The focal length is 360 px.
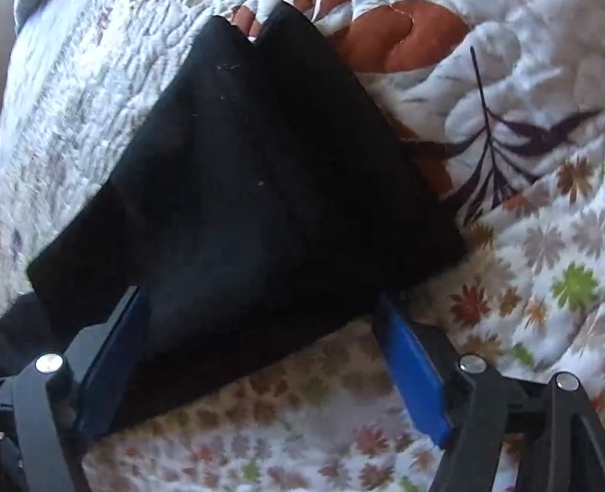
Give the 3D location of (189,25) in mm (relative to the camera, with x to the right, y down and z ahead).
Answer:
(-66, -132, 181)

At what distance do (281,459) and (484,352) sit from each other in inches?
3.67

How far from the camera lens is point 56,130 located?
358mm

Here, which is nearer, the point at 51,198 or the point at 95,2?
the point at 51,198

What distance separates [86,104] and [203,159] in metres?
0.257

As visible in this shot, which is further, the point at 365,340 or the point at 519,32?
the point at 365,340

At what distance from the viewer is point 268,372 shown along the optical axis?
0.145 meters

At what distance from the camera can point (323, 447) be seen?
0.411 ft

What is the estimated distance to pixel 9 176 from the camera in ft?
2.073

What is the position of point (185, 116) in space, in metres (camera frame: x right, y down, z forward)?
(-0.045, -0.050, 0.130)

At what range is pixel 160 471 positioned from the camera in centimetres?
18.7

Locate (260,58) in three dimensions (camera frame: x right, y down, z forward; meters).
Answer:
(-0.015, -0.068, 0.120)

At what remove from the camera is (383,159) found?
10.7 cm

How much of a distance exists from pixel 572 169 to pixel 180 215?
0.447 ft

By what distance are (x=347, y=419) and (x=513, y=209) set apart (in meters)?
0.089

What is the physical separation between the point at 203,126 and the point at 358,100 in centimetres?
5.7

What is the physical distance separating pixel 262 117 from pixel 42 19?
125.4cm

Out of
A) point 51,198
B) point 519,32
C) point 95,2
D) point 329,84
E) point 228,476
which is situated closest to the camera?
point 519,32

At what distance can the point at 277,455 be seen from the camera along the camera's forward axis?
0.137 m

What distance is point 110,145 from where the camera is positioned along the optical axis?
235 mm

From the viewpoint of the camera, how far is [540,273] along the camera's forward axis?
0.276ft

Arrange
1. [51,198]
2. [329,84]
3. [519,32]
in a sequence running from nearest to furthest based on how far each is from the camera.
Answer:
1. [519,32]
2. [329,84]
3. [51,198]

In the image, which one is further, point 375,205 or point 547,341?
point 375,205
